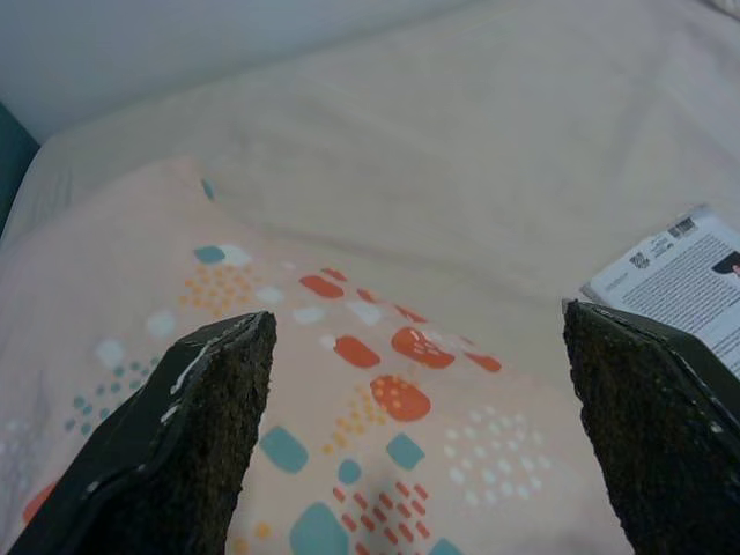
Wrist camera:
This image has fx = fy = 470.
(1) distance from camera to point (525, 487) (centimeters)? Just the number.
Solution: 25.0
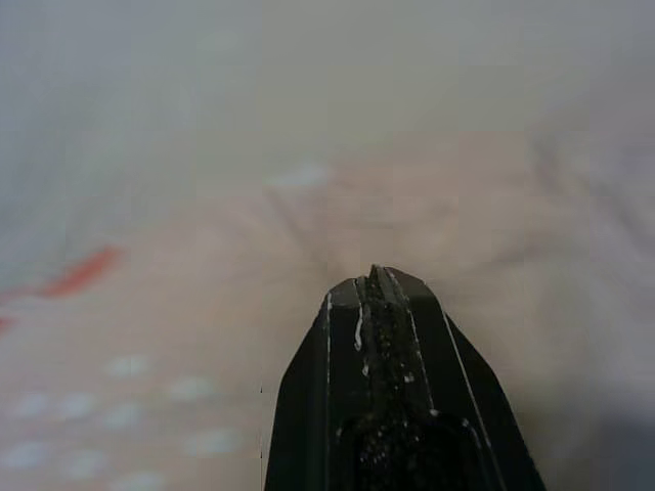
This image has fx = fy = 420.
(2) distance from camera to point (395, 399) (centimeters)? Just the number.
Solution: 6.1
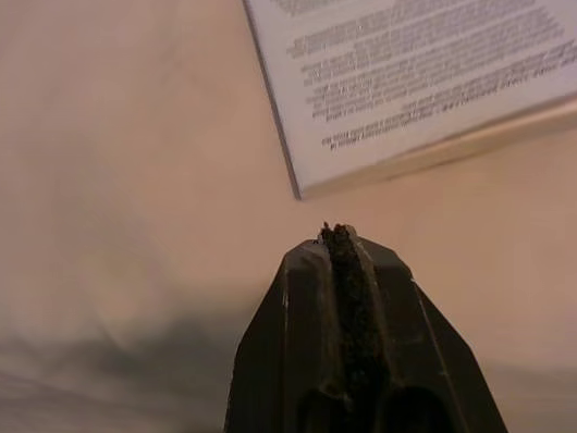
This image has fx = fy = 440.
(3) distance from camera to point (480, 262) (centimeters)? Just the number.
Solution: 16.9
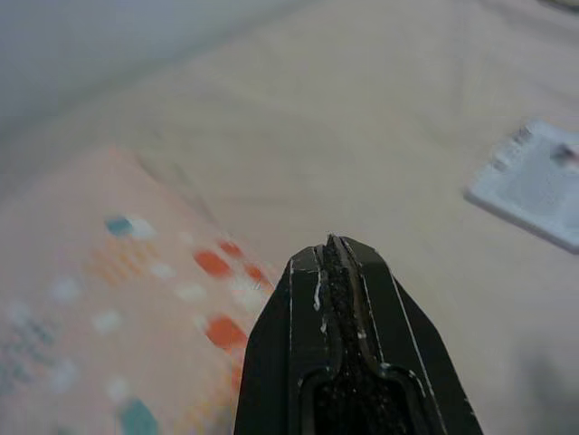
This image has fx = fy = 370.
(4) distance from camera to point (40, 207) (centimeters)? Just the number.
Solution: 37.6
